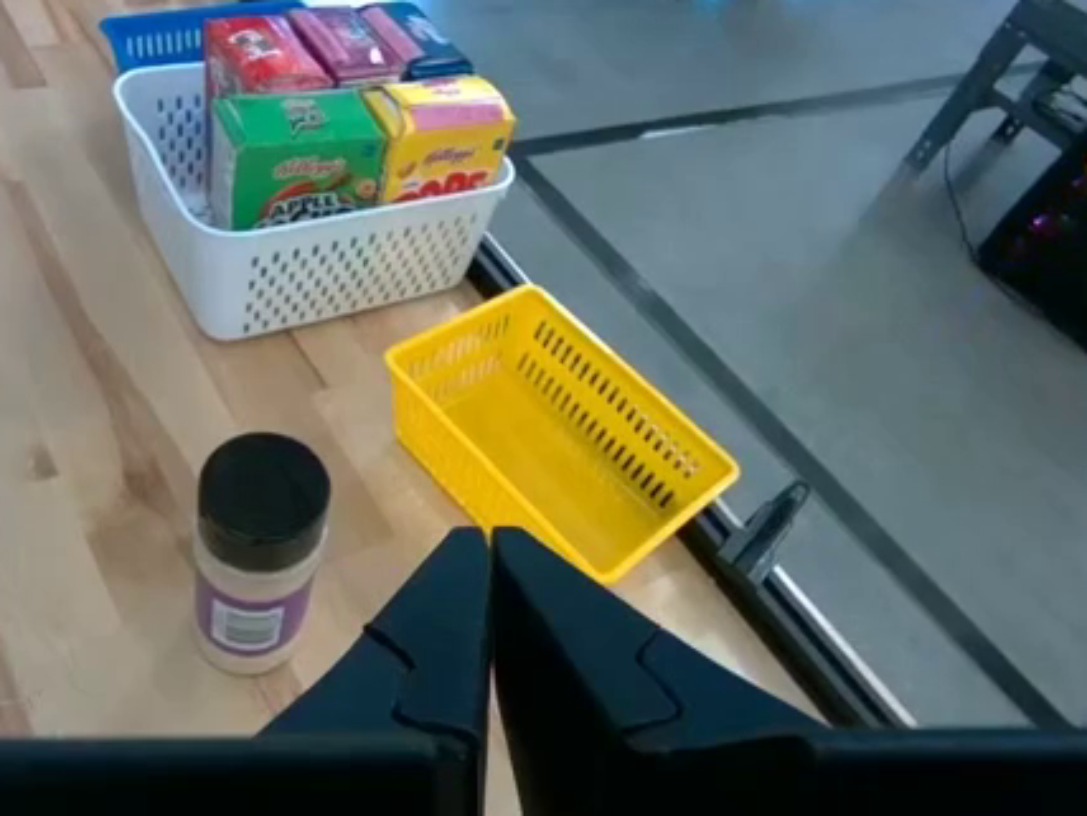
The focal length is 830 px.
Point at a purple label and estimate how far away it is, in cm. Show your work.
Position in the image: (247, 626)
Opposite edges: (195, 614), (302, 617)
Size in the image = sqrt((302 - 195)**2 + (617 - 614)**2) = 107 px
Real size ~ 4.2 cm
Depth = focal length * real size / size in the image = 830 * 4.2 / 107 = 32.6 cm
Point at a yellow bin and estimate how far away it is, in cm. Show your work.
Position in the image: (570, 458)
Opposite edges: (432, 331), (658, 540)
Size in the image = sqrt((658 - 432)**2 + (540 - 331)**2) = 308 px
Real size ~ 16.0 cm
Depth = focal length * real size / size in the image = 830 * 16.0 / 308 = 43.1 cm
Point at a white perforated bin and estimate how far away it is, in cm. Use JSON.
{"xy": [283, 278], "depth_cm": 42.5}
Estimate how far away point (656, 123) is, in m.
2.47
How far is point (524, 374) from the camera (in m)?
0.47
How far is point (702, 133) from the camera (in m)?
2.48
